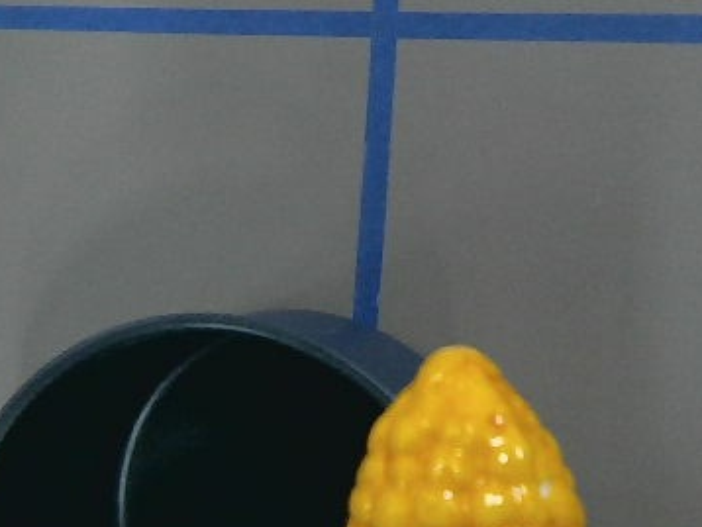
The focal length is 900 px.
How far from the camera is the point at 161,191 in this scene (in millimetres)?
363

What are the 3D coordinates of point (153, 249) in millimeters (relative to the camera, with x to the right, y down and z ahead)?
(-79, -6, 365)

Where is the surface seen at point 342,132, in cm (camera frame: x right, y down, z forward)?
(-0.3, -5.0, 34.1)

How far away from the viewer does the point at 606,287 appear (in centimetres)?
31.7

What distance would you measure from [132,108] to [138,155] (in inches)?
0.76

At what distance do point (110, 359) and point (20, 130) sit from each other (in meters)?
0.14

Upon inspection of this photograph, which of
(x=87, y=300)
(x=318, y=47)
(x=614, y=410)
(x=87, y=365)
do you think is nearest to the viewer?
(x=87, y=365)

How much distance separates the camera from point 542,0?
31.8cm

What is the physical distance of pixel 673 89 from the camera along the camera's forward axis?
30.7 cm

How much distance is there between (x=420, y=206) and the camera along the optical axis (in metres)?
0.33

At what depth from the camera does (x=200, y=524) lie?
35.6 centimetres

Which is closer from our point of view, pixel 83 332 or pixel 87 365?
pixel 87 365

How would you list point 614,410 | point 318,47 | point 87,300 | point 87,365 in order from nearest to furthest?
point 87,365 < point 614,410 < point 318,47 < point 87,300

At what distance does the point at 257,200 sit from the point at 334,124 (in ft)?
0.14

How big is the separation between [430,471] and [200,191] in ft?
0.72

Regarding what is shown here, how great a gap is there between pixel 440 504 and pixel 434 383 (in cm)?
2.3

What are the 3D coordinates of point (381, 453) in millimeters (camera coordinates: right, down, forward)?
(6, 35, 172)

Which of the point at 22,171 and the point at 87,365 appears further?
the point at 22,171

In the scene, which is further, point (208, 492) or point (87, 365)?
point (208, 492)

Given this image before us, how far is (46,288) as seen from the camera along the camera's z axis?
14.93 inches

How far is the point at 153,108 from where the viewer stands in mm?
362

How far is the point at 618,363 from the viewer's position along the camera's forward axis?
1.041 feet

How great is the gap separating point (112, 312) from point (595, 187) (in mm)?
196
